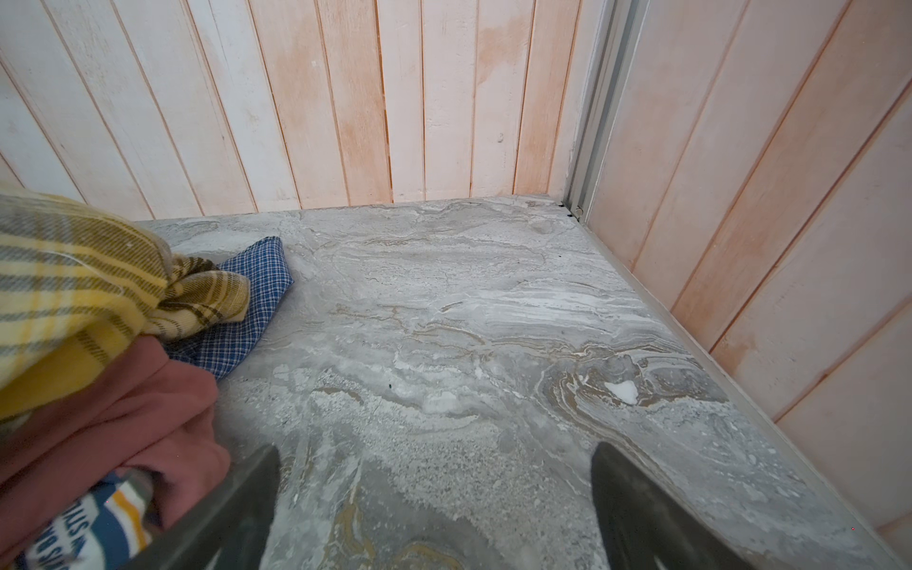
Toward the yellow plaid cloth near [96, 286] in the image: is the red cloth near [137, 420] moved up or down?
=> up
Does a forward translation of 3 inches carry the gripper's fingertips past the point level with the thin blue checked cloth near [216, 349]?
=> no
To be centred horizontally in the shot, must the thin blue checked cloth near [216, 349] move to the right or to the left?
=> right
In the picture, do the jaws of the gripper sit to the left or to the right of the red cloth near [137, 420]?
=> right
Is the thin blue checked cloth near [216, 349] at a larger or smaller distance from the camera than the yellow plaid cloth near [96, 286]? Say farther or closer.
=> farther
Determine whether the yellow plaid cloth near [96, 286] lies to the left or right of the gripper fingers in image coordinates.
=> left
